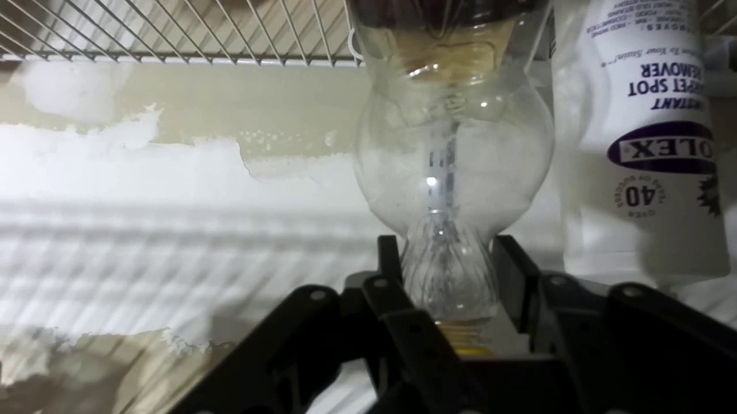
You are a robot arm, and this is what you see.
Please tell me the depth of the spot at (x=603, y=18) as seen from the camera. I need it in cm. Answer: 24
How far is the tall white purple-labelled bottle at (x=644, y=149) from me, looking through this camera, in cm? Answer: 22
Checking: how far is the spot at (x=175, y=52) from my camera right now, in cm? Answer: 44
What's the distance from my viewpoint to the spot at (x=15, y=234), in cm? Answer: 44
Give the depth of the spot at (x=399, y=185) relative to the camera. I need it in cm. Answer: 19
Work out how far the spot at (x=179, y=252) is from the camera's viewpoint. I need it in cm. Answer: 43
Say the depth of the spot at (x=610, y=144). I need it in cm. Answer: 23
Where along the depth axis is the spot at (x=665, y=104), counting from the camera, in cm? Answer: 22
